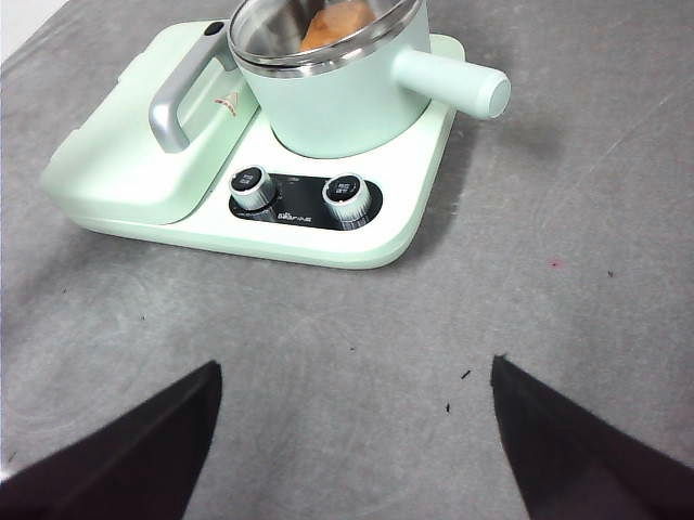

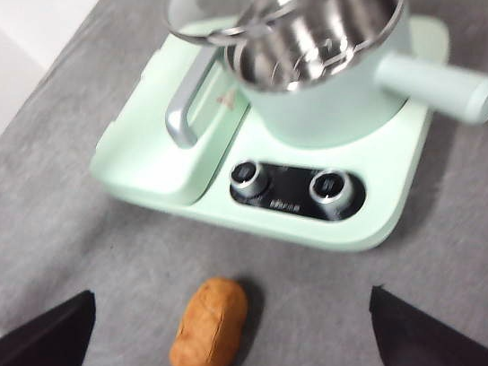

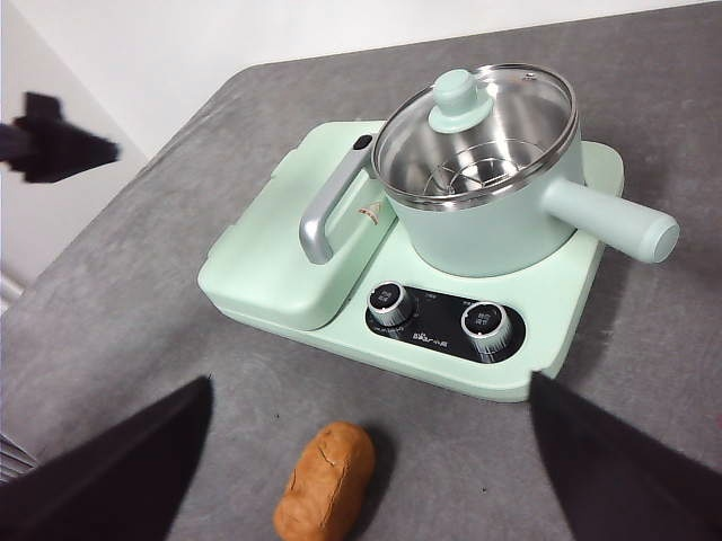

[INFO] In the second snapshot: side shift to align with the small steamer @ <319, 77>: right 6 cm
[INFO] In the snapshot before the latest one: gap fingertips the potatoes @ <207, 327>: 24 cm
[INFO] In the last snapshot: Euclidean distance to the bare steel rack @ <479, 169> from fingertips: 29 cm
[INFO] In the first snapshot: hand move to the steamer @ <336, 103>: left 1 cm, up 5 cm, forward 27 cm
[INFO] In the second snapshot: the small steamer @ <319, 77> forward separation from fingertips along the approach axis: 21 cm
